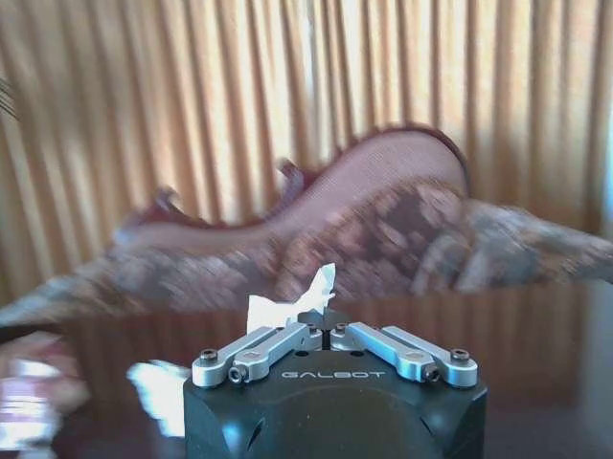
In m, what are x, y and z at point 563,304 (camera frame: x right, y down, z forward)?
(0.328, 0.092, 0.467)

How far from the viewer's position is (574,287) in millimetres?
510

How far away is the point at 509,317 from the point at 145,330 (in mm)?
467

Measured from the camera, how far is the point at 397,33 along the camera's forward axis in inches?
81.05

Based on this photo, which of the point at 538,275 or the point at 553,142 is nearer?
the point at 538,275

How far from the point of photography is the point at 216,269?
1.505m

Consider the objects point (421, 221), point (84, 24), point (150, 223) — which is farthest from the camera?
point (84, 24)

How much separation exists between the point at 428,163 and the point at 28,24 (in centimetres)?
226.2

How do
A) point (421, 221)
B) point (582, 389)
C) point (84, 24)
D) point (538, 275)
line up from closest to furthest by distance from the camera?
point (582, 389) → point (538, 275) → point (421, 221) → point (84, 24)

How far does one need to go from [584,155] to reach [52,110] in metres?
3.090

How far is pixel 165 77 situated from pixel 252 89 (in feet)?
1.639

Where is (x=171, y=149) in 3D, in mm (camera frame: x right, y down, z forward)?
(-769, -483, 2198)

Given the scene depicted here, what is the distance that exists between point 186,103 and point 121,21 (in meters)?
0.550

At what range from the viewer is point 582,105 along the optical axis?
2.092 meters

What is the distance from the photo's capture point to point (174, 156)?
2.206 m

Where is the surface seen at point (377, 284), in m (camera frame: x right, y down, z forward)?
(0.281, 0.198, 1.403)

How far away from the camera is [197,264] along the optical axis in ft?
4.972

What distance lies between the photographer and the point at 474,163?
7.189 ft

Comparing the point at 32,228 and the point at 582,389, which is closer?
the point at 582,389

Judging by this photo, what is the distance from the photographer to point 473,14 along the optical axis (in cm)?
202.4

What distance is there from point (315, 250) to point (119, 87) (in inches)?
61.88

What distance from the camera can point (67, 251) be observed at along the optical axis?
233.4cm
